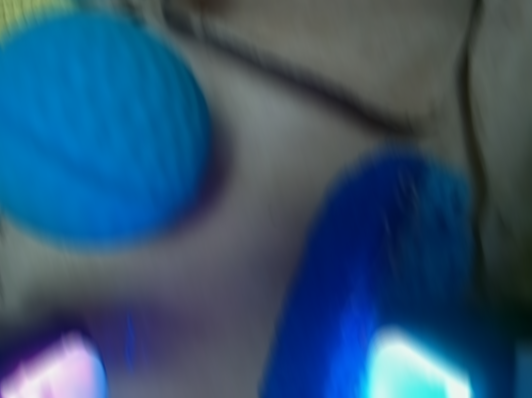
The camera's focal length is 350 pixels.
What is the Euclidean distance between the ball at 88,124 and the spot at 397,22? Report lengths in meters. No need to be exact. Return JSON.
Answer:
{"estimate_m": 0.07}
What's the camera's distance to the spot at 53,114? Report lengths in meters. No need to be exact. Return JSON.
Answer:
{"estimate_m": 0.05}
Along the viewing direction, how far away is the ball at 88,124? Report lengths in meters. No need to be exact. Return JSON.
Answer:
{"estimate_m": 0.05}
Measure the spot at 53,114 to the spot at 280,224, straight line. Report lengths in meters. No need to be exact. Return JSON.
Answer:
{"estimate_m": 0.05}
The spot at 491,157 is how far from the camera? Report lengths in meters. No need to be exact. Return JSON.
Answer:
{"estimate_m": 0.08}
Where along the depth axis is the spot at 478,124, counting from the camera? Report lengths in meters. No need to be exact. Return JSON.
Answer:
{"estimate_m": 0.08}
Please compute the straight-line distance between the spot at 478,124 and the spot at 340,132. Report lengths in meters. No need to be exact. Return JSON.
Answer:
{"estimate_m": 0.03}
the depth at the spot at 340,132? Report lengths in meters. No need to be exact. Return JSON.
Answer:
{"estimate_m": 0.08}
